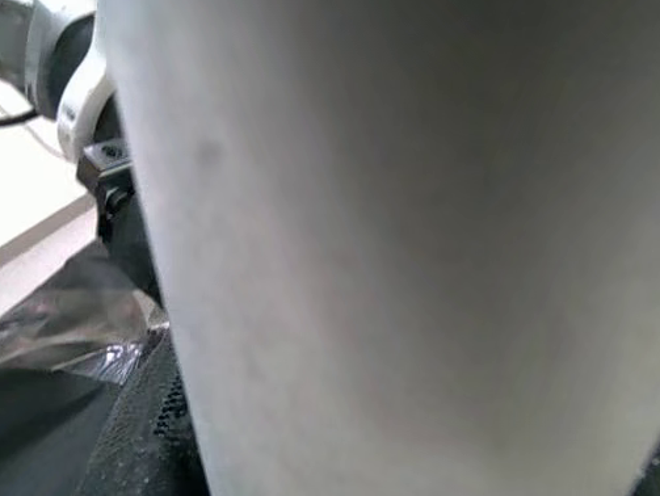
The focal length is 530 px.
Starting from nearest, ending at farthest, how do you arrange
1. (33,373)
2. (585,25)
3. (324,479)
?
(585,25) < (324,479) < (33,373)

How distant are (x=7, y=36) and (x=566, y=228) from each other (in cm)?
22.6

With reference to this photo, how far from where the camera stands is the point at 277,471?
0.061 metres

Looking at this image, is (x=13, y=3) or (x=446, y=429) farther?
(x=13, y=3)

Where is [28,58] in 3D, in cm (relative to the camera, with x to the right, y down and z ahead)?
(-11.8, -7.4, 19.9)

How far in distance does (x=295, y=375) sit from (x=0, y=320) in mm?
172

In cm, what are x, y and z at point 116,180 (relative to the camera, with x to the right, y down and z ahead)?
(-6.8, -2.2, 16.6)

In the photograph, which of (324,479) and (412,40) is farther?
(324,479)

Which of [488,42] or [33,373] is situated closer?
[488,42]

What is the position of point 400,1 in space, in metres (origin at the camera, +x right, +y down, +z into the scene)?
(0.005, -0.018, 0.037)

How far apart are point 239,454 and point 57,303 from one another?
15.6 cm

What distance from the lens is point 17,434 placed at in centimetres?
14.5

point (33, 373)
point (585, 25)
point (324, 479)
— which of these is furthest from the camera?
point (33, 373)

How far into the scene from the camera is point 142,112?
0.047m

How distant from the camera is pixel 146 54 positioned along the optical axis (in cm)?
4.4

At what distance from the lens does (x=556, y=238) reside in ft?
0.147

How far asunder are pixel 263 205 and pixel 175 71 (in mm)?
13

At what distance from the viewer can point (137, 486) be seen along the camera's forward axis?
61 mm

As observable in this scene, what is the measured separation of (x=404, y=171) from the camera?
0.140 ft

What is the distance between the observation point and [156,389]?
0.226 ft

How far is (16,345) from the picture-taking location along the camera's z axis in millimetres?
174

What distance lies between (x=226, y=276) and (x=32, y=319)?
0.540 feet

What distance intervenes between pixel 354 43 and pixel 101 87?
0.166m
